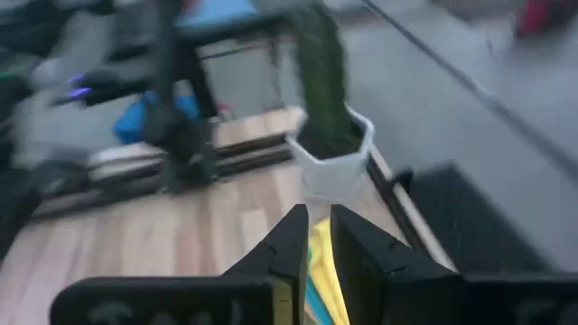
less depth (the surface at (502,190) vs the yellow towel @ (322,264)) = The yellow towel @ (322,264).
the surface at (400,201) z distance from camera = 50 centimetres.
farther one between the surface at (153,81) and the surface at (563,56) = The surface at (563,56).
